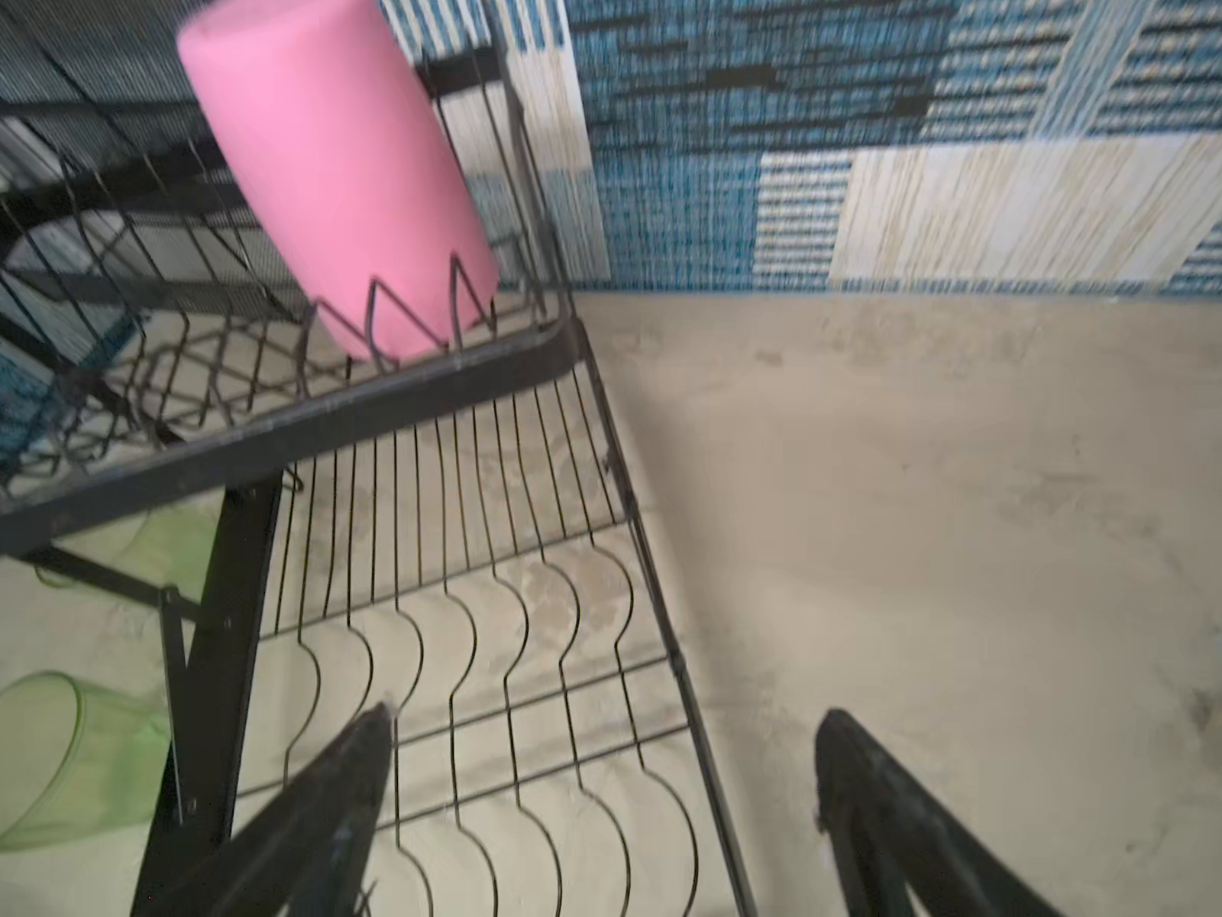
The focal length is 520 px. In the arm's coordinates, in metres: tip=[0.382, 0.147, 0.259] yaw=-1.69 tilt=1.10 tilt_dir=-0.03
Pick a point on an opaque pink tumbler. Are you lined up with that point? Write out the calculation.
Opaque pink tumbler: at (314, 100)
Spot straight below the gripper: (681, 822)
Offset right in the image ≈ -0.080 m
Offset up in the image ≈ 0.155 m
Image right, in the arm's axes = (cos(yaw), sin(yaw)) = (cos(-1.69), sin(-1.69)) = (-0.119, -0.993)
Image up, in the arm's axes = (-sin(yaw), cos(yaw)) = (0.993, -0.119)
Move = offset right * image right + offset up * image up = -0.080 * (-0.119, -0.993) + 0.155 * (0.993, -0.119) = (0.163, 0.061) m
Goal = tip + move = (0.382, 0.147) + (0.163, 0.061) = (0.545, 0.208) m
Length of the move = sqrt(0.163^2 + 0.061^2) = 0.174 m
Lined up (within 0.02 m)? 0.174 >= 0.02, so no
